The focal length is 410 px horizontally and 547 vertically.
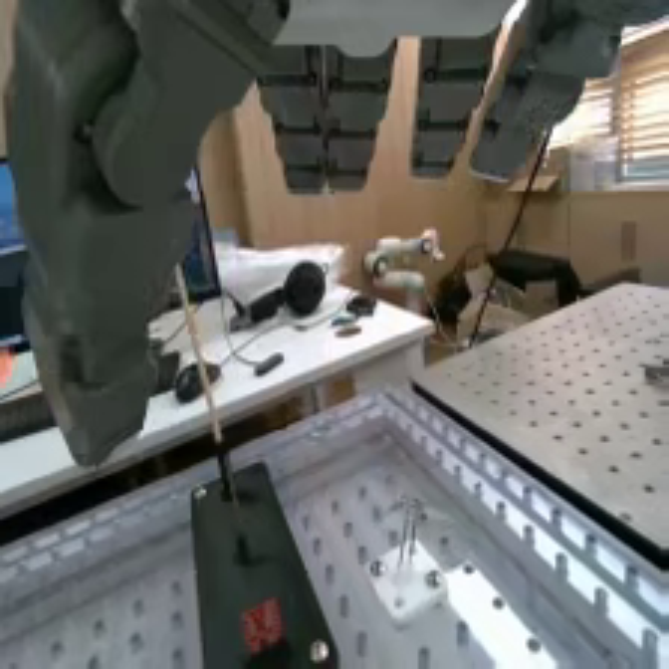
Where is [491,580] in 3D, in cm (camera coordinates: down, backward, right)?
(11.3, -24.6, 9.2)

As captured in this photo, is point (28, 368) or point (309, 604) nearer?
point (309, 604)

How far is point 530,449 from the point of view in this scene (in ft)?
1.12

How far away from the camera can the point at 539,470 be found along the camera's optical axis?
32.3 centimetres

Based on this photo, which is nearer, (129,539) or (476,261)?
(129,539)

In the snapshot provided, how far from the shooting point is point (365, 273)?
289.9 cm

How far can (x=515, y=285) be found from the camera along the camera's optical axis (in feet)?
9.15

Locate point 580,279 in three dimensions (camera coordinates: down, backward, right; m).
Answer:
(-0.278, -2.779, 1.655)

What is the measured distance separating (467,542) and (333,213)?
259.1 centimetres

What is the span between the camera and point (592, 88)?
8.789 ft

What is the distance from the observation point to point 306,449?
1.327 feet

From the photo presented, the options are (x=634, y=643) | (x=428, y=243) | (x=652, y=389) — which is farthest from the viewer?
(x=428, y=243)

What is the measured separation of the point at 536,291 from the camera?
8.858 feet

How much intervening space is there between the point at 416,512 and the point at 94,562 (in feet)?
0.84

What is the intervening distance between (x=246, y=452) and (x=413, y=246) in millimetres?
2574

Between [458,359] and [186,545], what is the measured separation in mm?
349

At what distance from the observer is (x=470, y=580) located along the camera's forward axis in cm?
24.8
